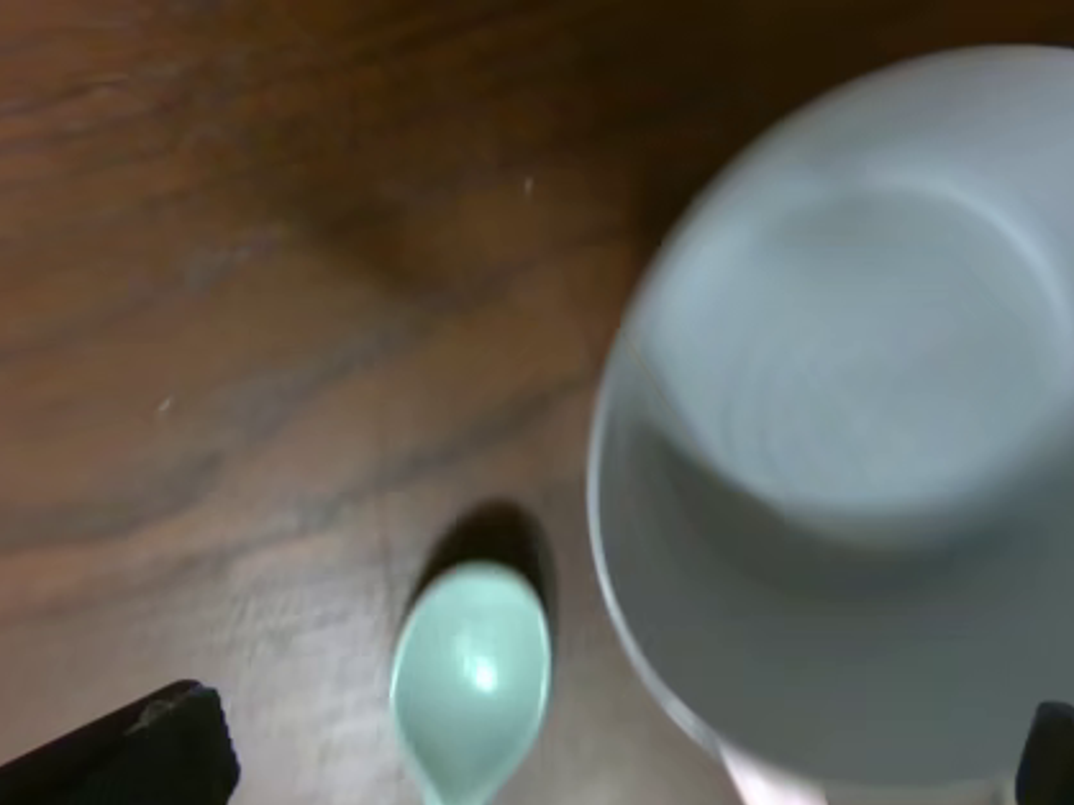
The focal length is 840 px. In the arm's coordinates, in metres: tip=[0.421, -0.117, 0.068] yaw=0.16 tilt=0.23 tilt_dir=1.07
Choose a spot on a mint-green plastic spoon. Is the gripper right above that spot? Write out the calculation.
Mint-green plastic spoon: at (475, 644)
Where the gripper would land: (559, 538)
Offset right in the image ≈ -0.017 m
Offset up in the image ≈ -0.019 m
Image right, in the arm's axes = (cos(yaw), sin(yaw)) = (cos(0.16), sin(0.16)) = (0.987, 0.159)
Image up, in the arm's axes = (-sin(yaw), cos(yaw)) = (-0.159, 0.987)
Move = offset right · image right + offset up · image up = -0.017 · (0.987, 0.159) + (-0.019) · (-0.159, 0.987) = (-0.014, -0.021) m
Goal = tip + move = (0.421, -0.117) + (-0.014, -0.021) = (0.407, -0.138) m
Distance to move = √((-0.014)² + (-0.021)²) = 0.025 m
Lined up (within 0.02 m)? 0.025 ≥ 0.02, so no
